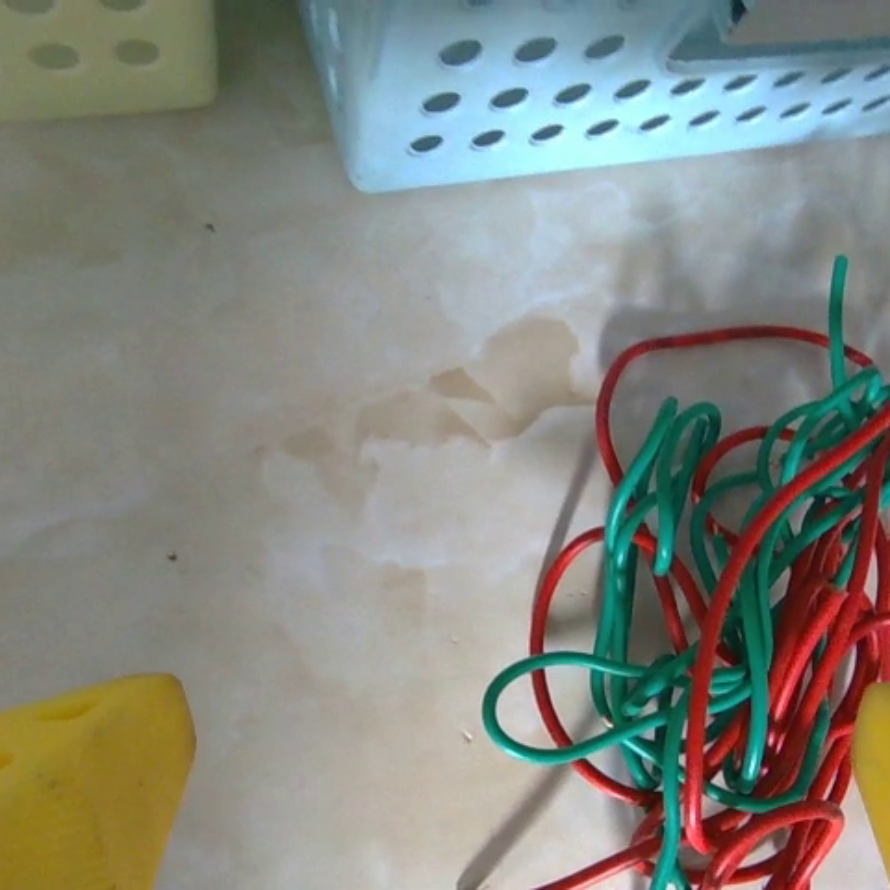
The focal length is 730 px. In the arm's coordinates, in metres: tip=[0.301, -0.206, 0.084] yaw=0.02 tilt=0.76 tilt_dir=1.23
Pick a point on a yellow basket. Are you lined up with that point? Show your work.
Yellow basket: pixel (15, 60)
Going straight down, the gripper lands at: (417, 681)
Gap right in the picture ≈ -0.088 m
Gap up in the picture ≈ 0.115 m
Picture right, in the arm's axes = (cos(yaw), sin(yaw)) = (cos(0.02), sin(0.02)) = (1.000, 0.020)
Picture up, in the arm's axes = (-sin(yaw), cos(yaw)) = (-0.020, 1.000)
Move = gap right × picture right + gap up × picture up = -0.088 × (1.000, 0.020) + 0.115 × (-0.020, 1.000) = (-0.090, 0.113) m
New position = tip + move = (0.301, -0.206) + (-0.090, 0.113) = (0.211, -0.093) m
Length of the move = √((-0.090)² + 0.113²) = 0.144 m
Lined up (within 0.02 m)? 0.144 ≥ 0.02, so no
